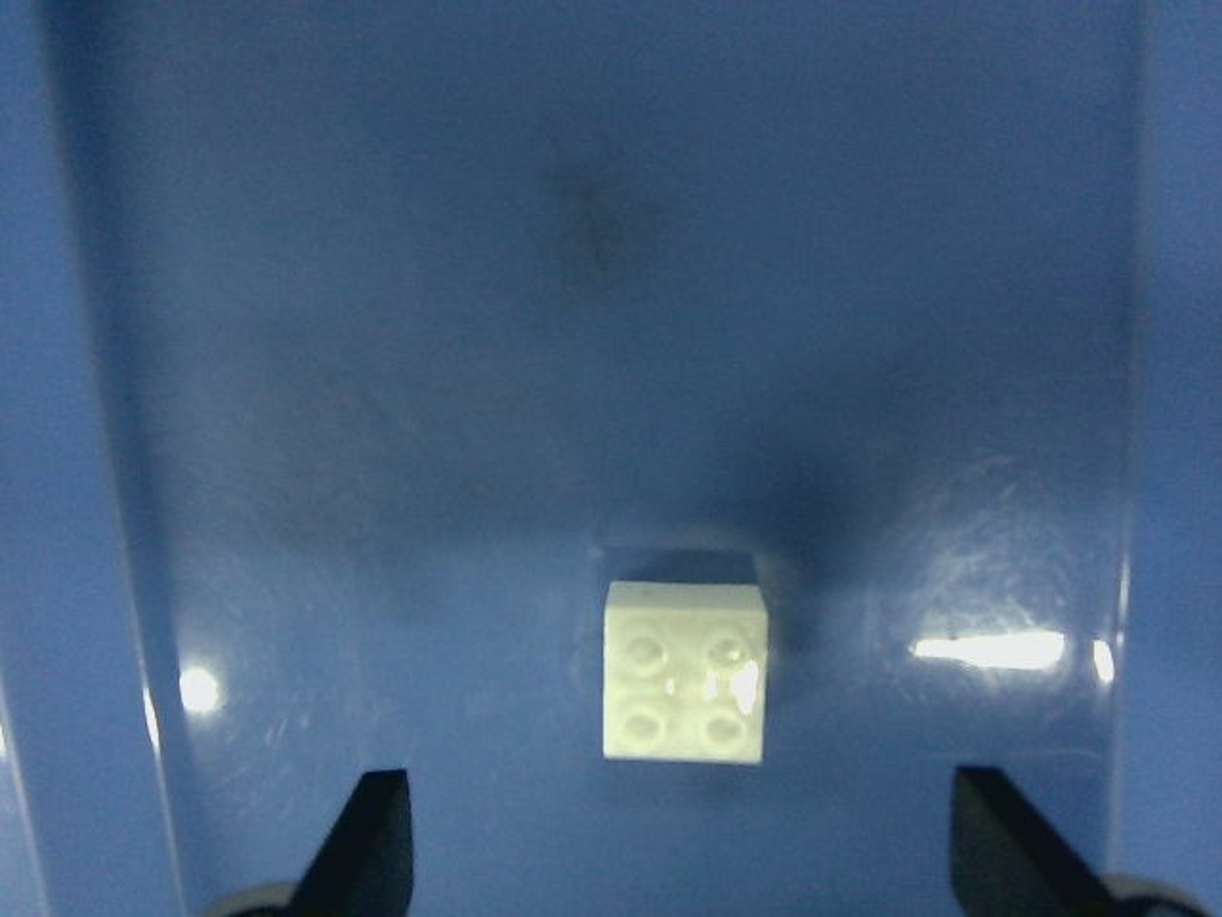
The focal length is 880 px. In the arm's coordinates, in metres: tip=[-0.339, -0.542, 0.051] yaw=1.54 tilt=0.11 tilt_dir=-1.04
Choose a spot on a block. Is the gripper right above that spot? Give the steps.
Block: pixel (684, 648)
Spot straight below the gripper: (686, 707)
Error right in the picture ≈ 0.000 m
Error up in the picture ≈ 0.013 m
Picture right, in the arm's axes = (cos(yaw), sin(yaw)) = (cos(1.54), sin(1.54)) = (0.031, 1.000)
Picture up, in the arm's axes = (-sin(yaw), cos(yaw)) = (-1.000, 0.031)
Move = error right · picture right + error up · picture up = 0.000 · (0.031, 1.000) + 0.013 · (-1.000, 0.031) = (-0.013, 0.000) m
New position = tip + move = (-0.339, -0.542) + (-0.013, 0.000) = (-0.352, -0.542) m
Length of the move = √((-0.013)² + 0.000²) = 0.013 m
Lined up (within 0.02 m)? 0.013 < 0.02, so yes
